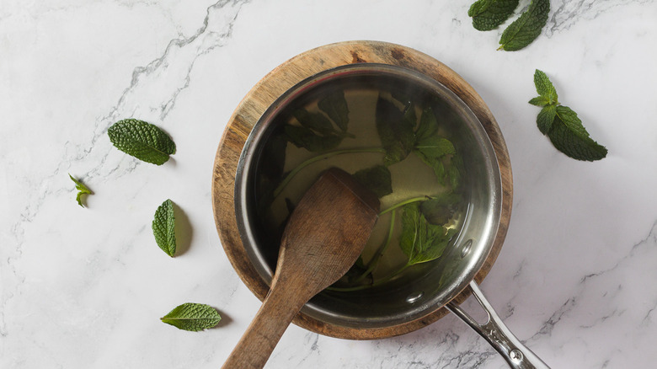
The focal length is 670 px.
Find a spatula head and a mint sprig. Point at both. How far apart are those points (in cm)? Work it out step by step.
Spatula head: at (326, 232), depth ≈ 44.1 cm
Mint sprig: at (563, 124), depth ≈ 51.9 cm
Difference across the image ≈ 19.9 cm
Depth difference = 51.9 − 44.1 = 7.8 cm
Total distance = √(difference across the image² + depth difference²) = √(19.9² + 7.8²) = 21.4 cm
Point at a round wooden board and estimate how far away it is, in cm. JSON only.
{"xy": [296, 77], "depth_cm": 46.6}
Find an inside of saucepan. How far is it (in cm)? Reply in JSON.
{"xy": [392, 165], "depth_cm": 45.3}
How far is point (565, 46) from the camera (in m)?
0.52
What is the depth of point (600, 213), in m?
0.53
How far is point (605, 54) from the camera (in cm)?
52.5
